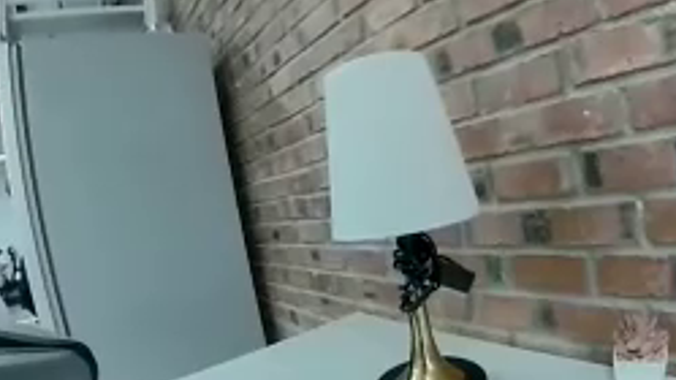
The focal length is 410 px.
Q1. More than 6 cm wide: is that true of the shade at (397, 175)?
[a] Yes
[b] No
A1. a

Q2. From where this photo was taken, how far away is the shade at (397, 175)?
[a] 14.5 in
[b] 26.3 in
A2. a

